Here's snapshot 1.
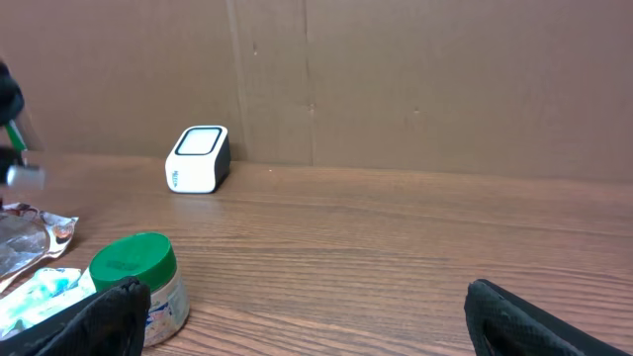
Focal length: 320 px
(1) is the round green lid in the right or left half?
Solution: left
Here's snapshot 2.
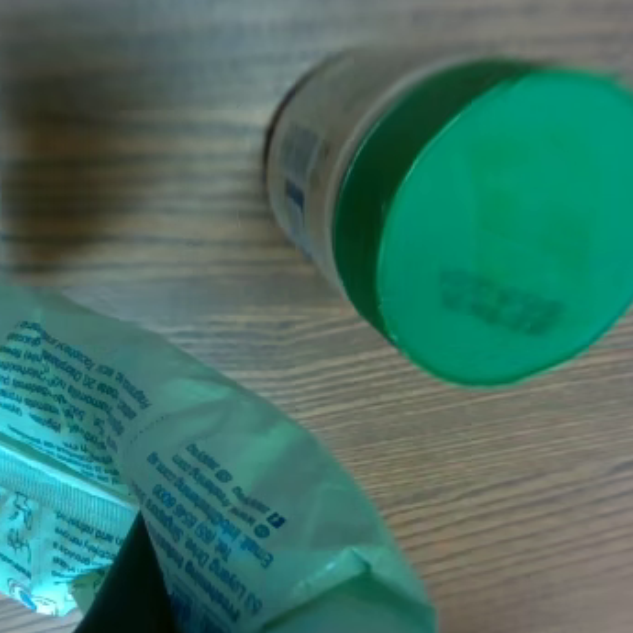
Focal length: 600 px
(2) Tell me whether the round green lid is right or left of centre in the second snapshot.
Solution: right
